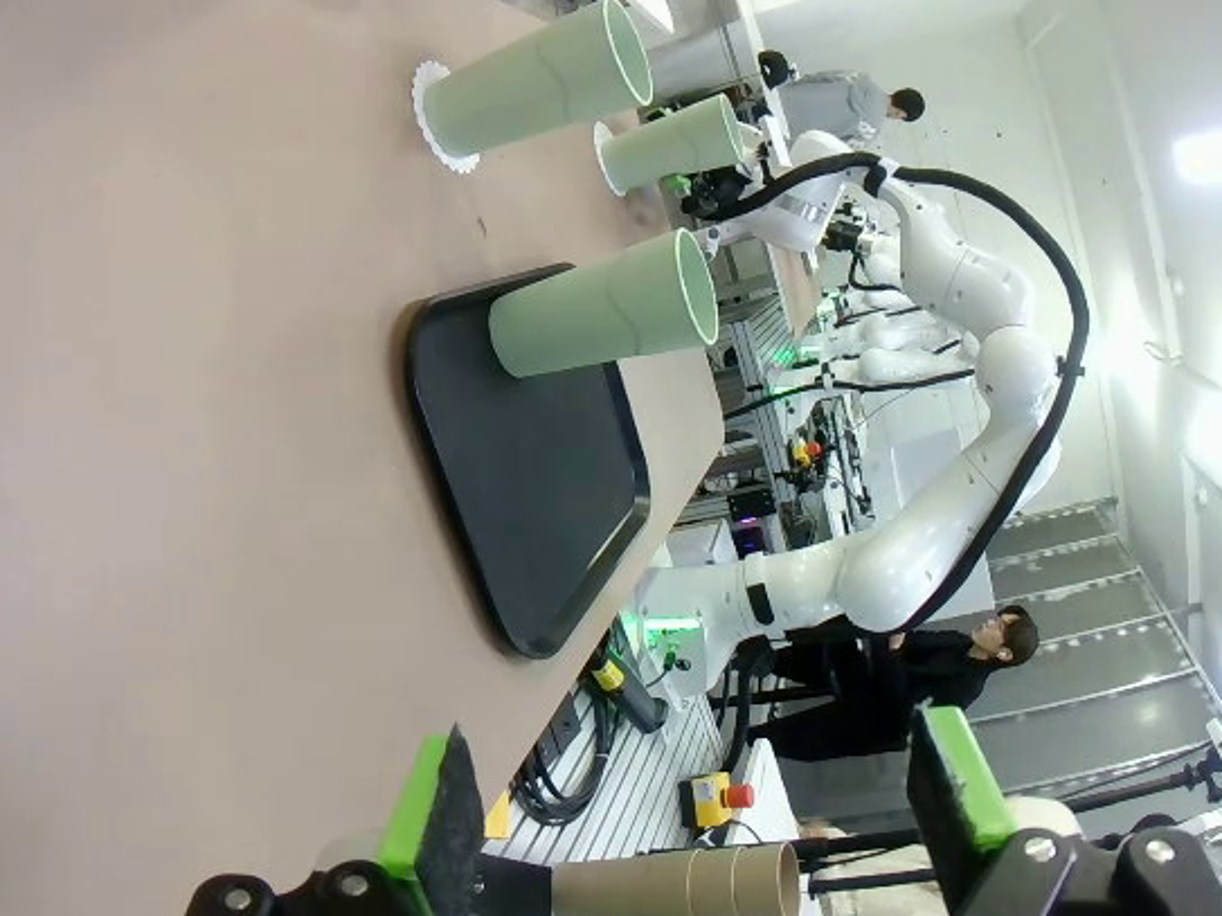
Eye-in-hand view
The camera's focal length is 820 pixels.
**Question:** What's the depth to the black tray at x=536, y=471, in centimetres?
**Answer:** About 63.1 centimetres.

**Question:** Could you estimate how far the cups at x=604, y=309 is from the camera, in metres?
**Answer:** About 0.561 metres.

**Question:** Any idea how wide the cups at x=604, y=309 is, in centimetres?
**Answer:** About 7.1 centimetres.

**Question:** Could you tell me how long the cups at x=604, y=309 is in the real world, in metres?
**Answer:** About 0.171 metres.

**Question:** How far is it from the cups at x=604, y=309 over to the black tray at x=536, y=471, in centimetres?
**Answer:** About 14.7 centimetres.

